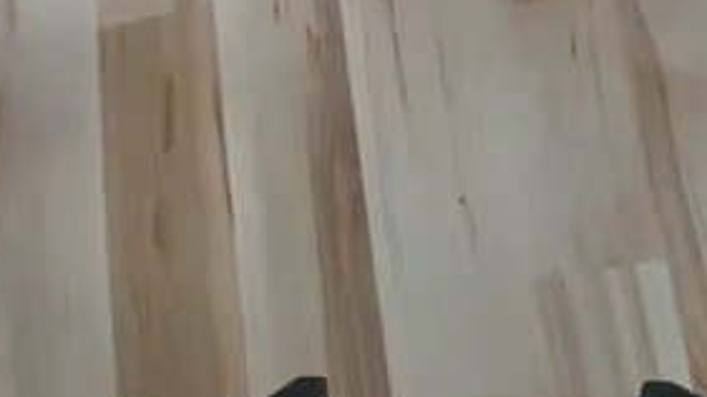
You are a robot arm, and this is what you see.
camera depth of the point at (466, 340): 0.244 meters.
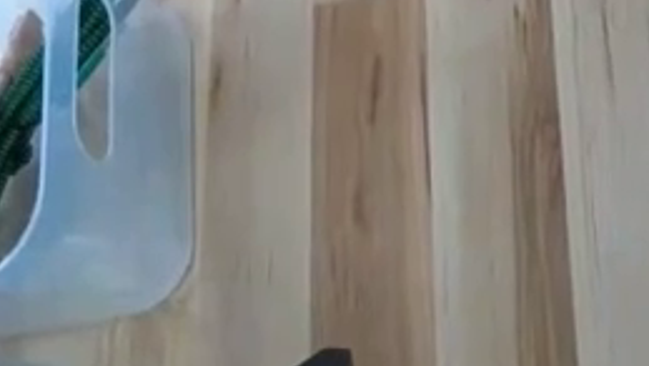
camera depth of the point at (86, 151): 0.273 meters.
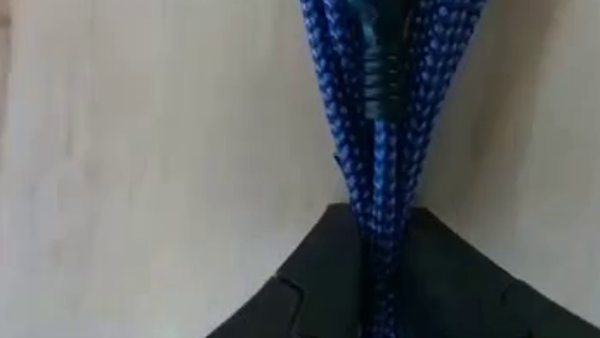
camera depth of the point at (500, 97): 0.090 meters.
